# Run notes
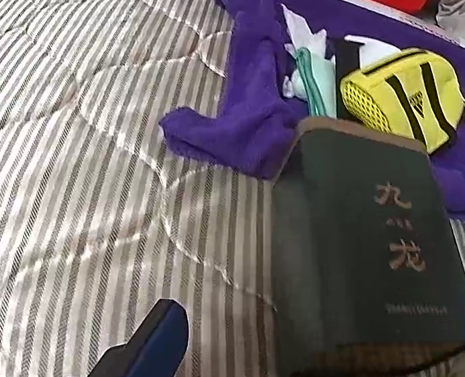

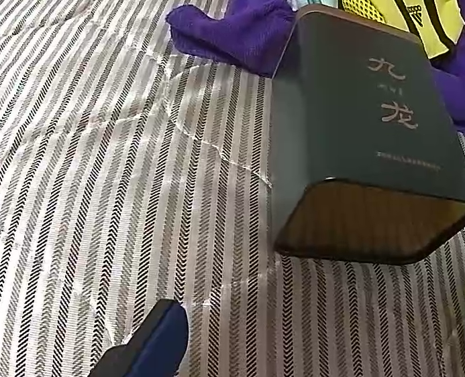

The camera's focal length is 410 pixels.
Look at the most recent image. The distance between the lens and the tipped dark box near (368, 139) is 0.153 meters.
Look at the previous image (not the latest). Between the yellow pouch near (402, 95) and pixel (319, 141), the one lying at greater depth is the yellow pouch near (402, 95).
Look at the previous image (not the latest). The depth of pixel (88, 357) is 0.170 meters.
